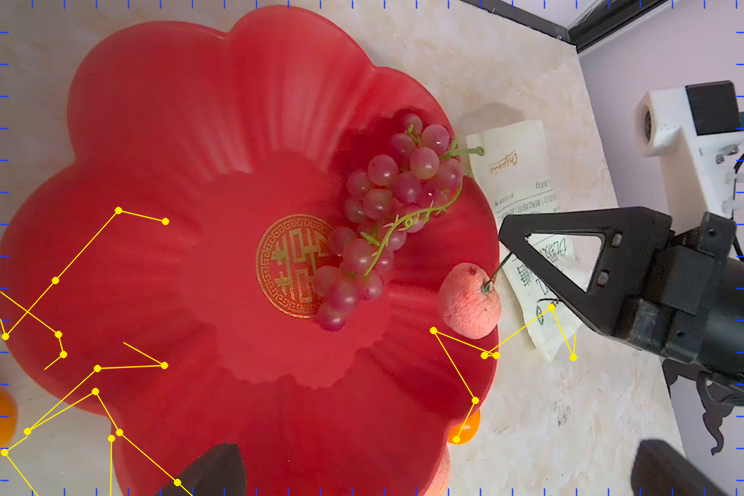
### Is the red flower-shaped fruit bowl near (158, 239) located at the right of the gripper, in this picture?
no

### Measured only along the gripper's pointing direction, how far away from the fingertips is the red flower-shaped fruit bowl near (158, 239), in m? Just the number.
0.120

